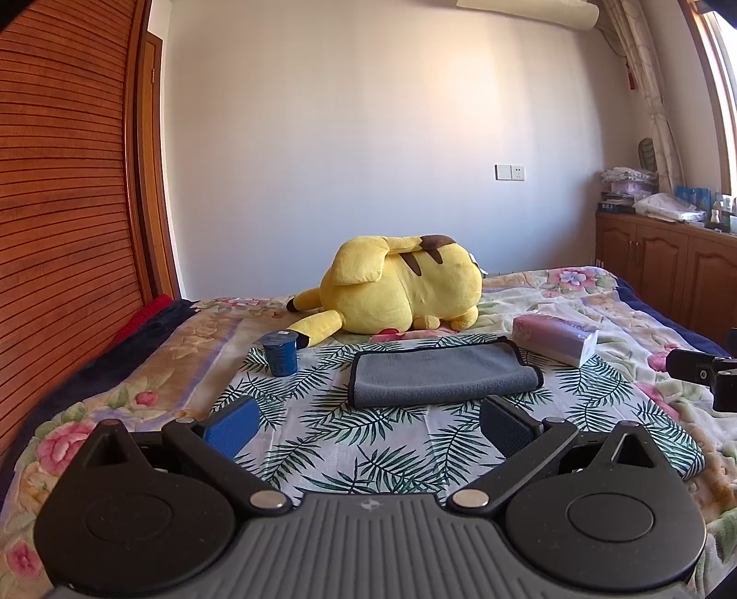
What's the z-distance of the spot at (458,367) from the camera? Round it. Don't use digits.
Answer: fifty-five centimetres
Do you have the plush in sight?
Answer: yep
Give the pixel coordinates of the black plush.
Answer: not in this picture
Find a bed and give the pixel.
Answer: (369,456)
